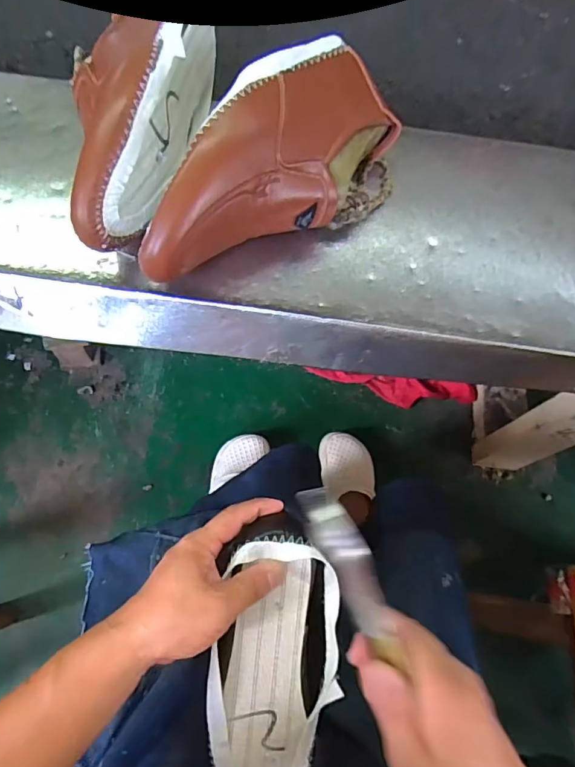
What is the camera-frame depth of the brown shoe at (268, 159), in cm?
36.8
